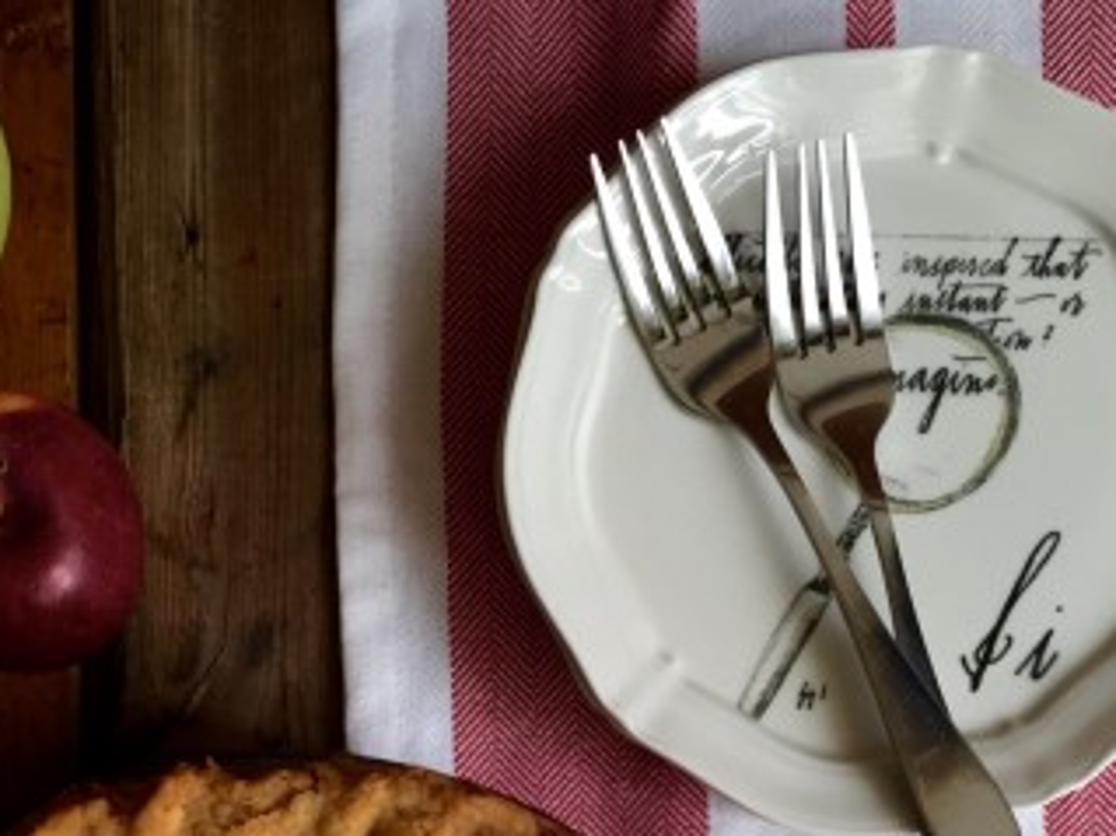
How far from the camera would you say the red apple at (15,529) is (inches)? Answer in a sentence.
The camera is separated from the red apple at (15,529) by 27.0 inches.
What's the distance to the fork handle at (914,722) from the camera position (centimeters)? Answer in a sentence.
From the lens, the fork handle at (914,722) is about 71.0 centimeters away.
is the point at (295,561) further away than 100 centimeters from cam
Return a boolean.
false
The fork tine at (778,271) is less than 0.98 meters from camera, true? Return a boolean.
true
